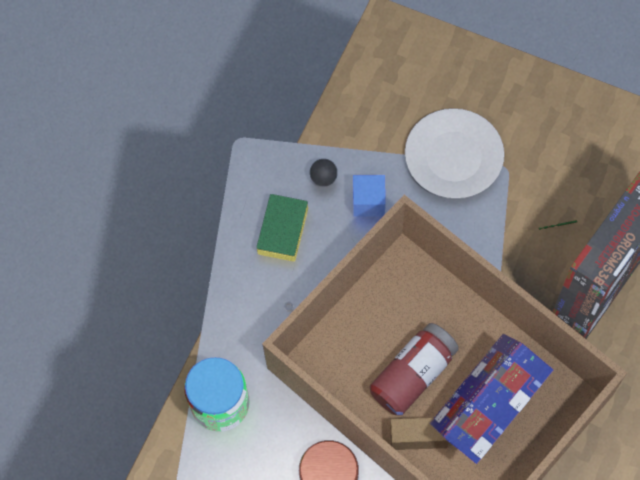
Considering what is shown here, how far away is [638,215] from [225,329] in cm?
63.1

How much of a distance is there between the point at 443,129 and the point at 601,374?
0.466 meters

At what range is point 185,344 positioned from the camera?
2.995 m

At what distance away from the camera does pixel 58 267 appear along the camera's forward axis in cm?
306.6

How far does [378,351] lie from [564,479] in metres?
0.321

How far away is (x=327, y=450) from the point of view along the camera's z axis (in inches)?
78.74

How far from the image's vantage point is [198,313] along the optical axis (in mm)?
3020

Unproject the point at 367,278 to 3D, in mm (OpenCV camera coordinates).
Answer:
(71, 57, 2127)

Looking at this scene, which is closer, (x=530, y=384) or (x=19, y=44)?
(x=530, y=384)

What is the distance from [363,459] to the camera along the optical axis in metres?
2.030

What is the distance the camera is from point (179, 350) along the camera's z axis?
2991mm

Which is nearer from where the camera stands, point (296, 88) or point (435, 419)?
point (435, 419)

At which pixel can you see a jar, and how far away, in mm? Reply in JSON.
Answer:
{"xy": [414, 369], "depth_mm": 2009}

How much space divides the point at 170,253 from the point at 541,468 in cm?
135.3

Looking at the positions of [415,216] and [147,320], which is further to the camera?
[147,320]

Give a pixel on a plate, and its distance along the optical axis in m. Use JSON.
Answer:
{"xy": [454, 153], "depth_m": 2.199}

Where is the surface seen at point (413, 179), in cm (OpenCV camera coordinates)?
(14.3, -9.3, 218.9)

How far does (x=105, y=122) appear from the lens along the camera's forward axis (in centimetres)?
319.2

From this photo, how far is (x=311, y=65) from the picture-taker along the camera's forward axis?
323.3 centimetres
